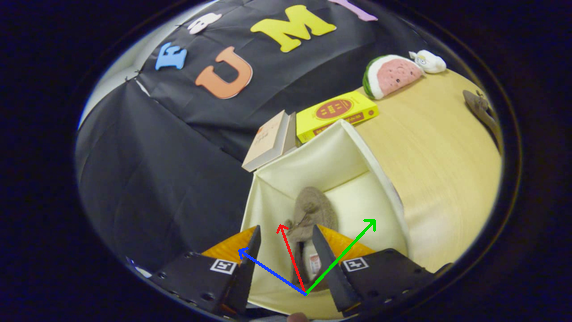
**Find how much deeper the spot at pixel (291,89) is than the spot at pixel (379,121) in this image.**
30.5cm.

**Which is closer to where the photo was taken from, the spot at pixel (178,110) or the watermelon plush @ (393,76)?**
The watermelon plush @ (393,76).

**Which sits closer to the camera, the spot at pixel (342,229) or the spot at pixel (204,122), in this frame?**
The spot at pixel (342,229).

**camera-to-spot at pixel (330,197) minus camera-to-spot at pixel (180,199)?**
-32.9cm.

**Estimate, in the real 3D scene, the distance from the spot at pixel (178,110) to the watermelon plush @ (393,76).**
118.5cm.

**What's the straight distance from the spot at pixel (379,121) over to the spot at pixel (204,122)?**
92.6cm.

